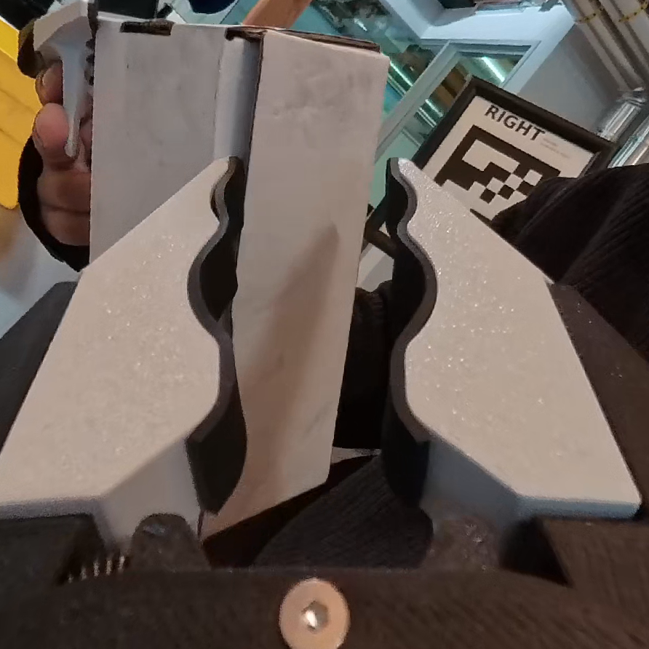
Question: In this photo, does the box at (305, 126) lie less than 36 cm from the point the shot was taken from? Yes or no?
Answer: Yes.

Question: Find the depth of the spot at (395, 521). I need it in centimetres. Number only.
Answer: 33.1

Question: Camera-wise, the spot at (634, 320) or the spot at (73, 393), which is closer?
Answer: spot at (73, 393)

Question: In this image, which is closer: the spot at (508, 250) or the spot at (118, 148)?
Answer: spot at (508, 250)

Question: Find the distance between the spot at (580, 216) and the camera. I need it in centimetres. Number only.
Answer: 39.2

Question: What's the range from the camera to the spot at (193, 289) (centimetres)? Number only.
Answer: 9.2

